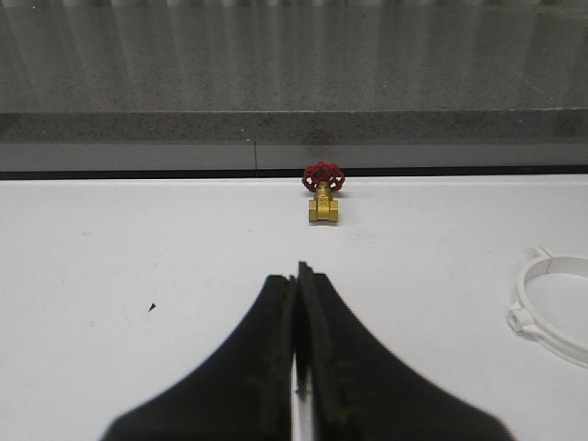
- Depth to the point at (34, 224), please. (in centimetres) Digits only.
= 52.6
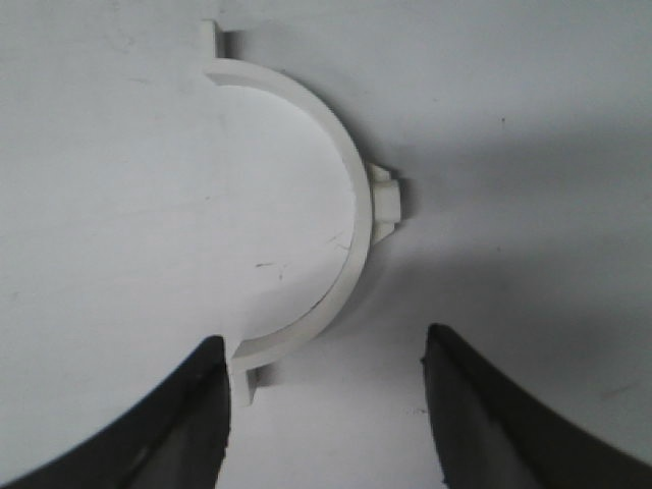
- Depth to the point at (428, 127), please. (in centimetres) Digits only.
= 21.8
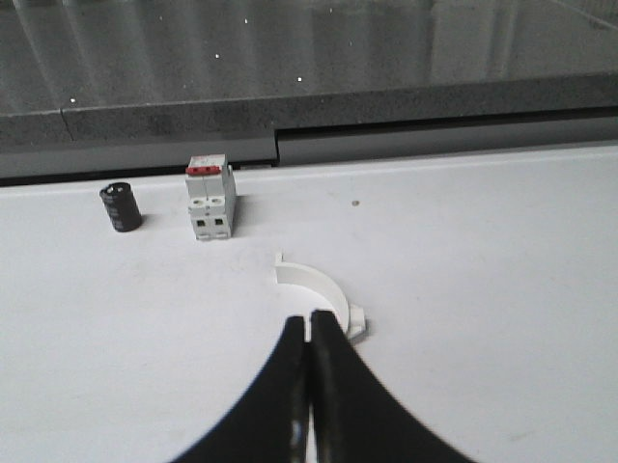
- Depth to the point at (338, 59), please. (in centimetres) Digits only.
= 61.4
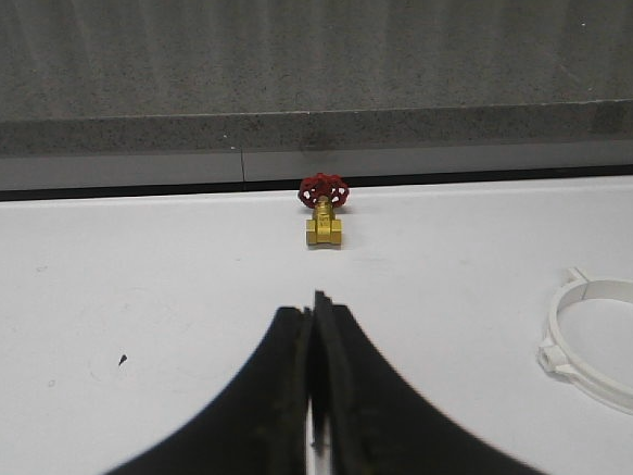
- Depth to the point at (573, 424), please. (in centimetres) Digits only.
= 37.0
